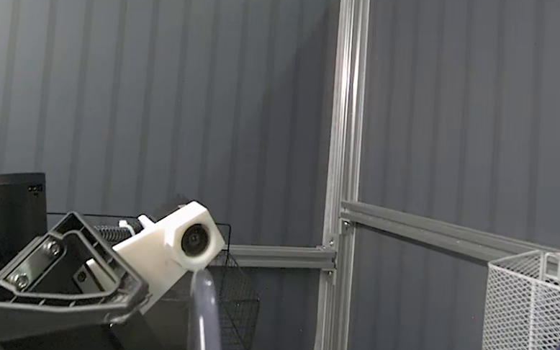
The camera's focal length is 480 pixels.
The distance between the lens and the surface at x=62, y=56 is 746 mm.
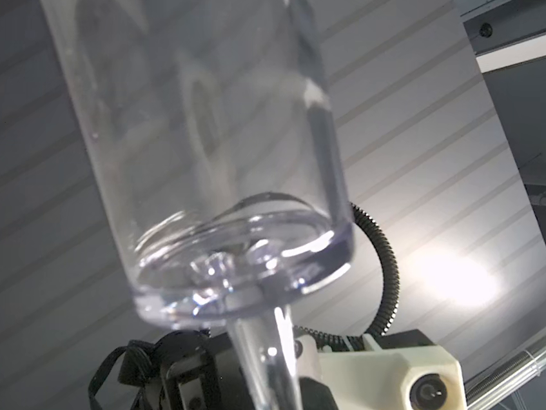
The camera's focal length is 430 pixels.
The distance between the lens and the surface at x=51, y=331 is 603 mm.
